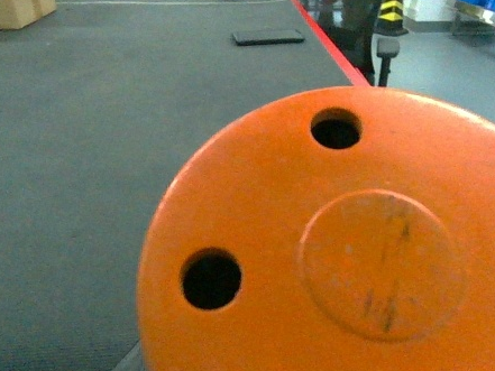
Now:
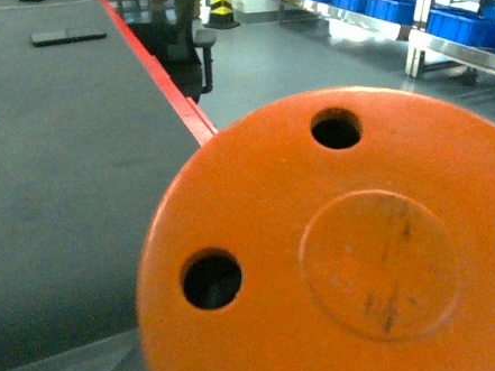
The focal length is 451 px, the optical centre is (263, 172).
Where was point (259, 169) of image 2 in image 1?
moved
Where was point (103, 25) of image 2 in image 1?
[300, 28]
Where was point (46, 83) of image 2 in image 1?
[250, 85]
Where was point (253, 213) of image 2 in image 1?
moved
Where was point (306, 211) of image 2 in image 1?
moved
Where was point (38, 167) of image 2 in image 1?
hidden
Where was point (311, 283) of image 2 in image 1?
moved
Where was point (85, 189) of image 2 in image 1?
hidden
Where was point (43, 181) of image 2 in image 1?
hidden
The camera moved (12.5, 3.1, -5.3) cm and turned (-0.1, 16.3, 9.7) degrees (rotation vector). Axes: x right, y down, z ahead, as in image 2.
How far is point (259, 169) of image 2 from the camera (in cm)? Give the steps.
Same point in image 1: it moved, so can't triangulate
Depth by eye ≈ 8.1 cm
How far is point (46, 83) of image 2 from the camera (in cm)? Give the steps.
Same point in image 1: (250, 85)
Lens distortion: small
With the camera's turn undone = (250, 85) rotated by (0.1, -16.3, -9.7) degrees = (102, 94)
Parallax in x = 102 − 46 = 56 px
Pixels from centre = 102 − 263 = -161 px
Depth = (focal length × move right − pixels from centre × move ahead) ÷ parallax = (451 × 12.5 − (-161) × (-5.3)) ÷ 56 = (5637.5 − 853.3) ÷ 56 = 4784.2 ÷ 56 = 85.4 cm
